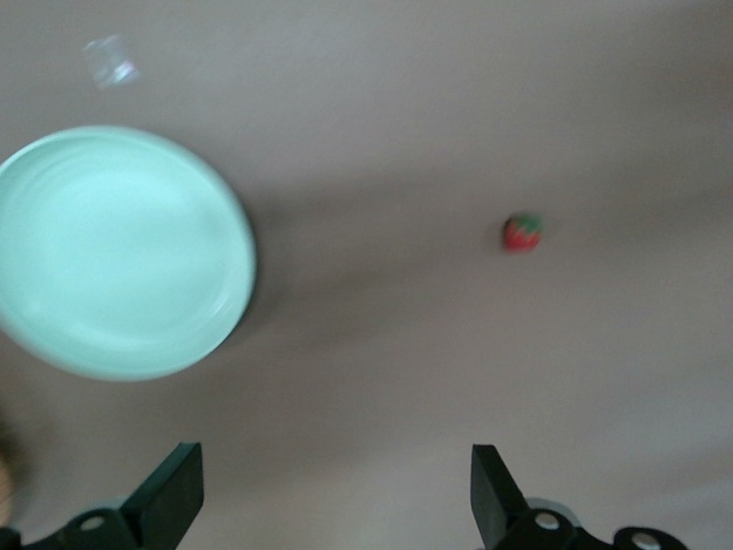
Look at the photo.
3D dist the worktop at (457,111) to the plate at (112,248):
30.3 centimeters.
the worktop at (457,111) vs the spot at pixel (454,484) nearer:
The worktop at (457,111).
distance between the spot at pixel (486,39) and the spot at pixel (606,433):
43.6 centimeters.
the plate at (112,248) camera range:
36.4 centimeters.
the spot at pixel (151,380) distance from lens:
40.9 centimeters.
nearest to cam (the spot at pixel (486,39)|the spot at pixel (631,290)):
The spot at pixel (486,39).
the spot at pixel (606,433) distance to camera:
51.1 centimeters.
